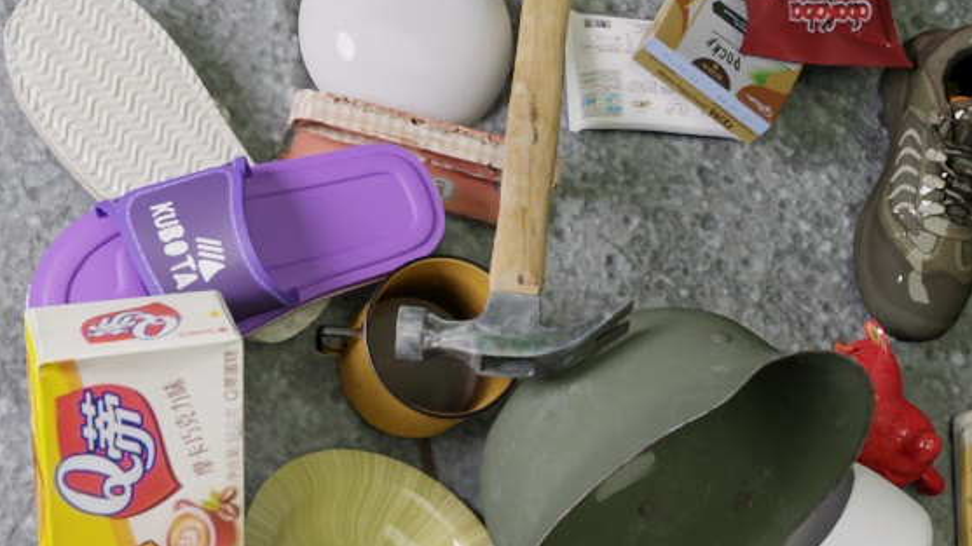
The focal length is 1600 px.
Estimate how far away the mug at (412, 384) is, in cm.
99.5
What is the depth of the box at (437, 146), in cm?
104.4
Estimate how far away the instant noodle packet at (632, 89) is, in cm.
111.5
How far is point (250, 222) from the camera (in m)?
0.89
